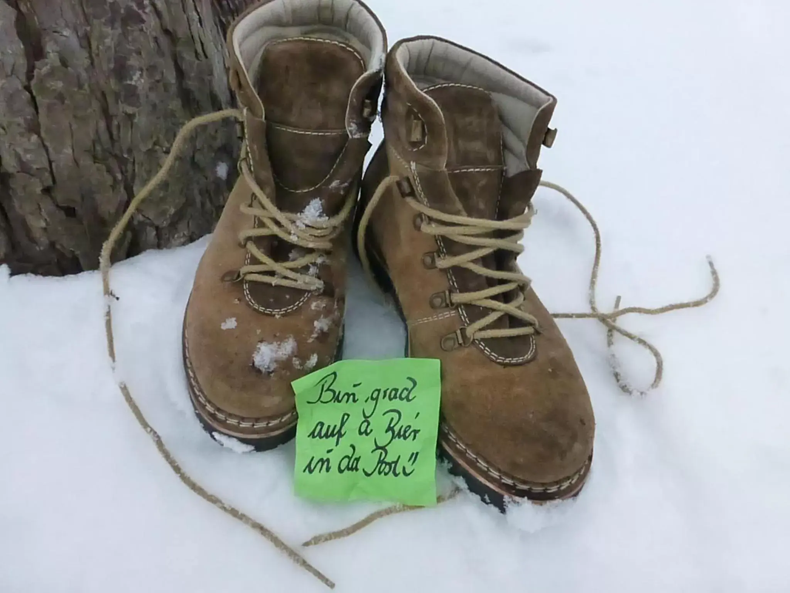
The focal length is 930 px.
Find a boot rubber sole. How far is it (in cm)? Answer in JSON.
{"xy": [455, 448], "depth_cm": 52.6}
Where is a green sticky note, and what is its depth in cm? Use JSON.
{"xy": [368, 431], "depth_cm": 53.8}
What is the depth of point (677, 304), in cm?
65.9
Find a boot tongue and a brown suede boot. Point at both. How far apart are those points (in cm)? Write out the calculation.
Boot tongue: at (305, 110), depth ~ 55.0 cm
Brown suede boot: at (475, 268), depth ~ 54.3 cm
Gap in the image plane ~ 13.7 cm
Depth gap = 55.0 - 54.3 = 0.7 cm
Straight-line distance = sqrt(gap in the image plane**2 + depth gap**2) = sqrt(13.7**2 + 0.7**2) = 13.7 cm
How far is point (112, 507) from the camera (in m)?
0.513
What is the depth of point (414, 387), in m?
0.537
